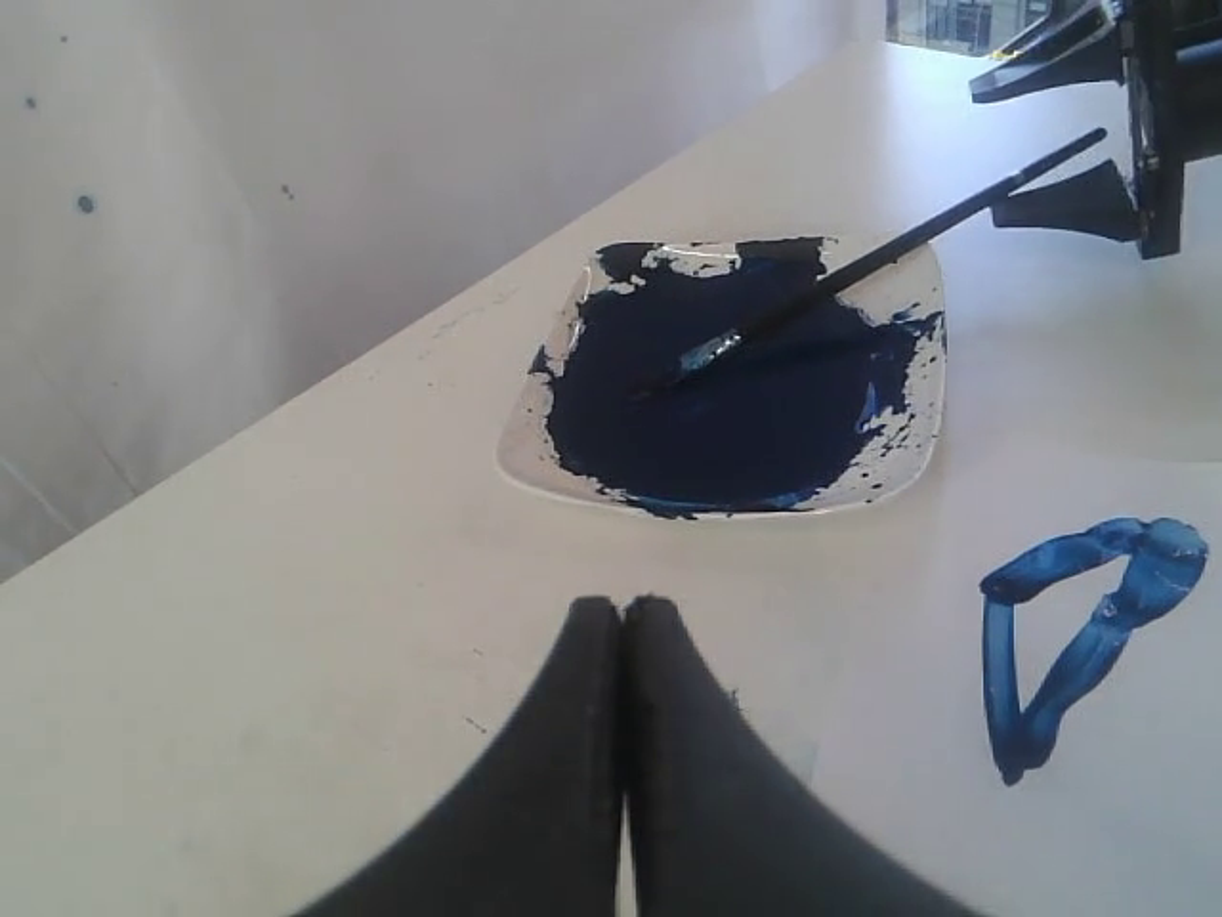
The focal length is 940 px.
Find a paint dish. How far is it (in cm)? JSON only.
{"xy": [821, 419], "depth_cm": 49.8}
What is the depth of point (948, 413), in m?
0.50
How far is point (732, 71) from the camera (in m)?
0.84
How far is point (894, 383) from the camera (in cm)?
50.7
